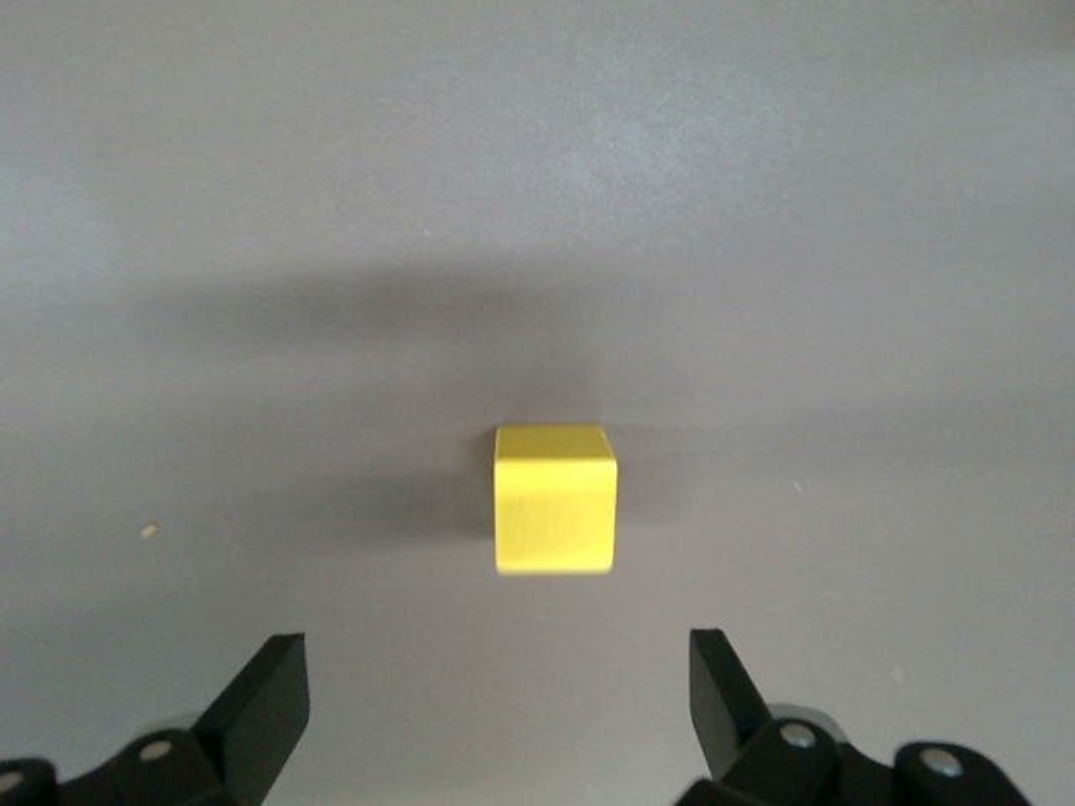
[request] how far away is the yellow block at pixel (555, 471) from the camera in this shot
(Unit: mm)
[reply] 249 mm
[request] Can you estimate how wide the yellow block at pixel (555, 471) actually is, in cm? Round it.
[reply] 5 cm
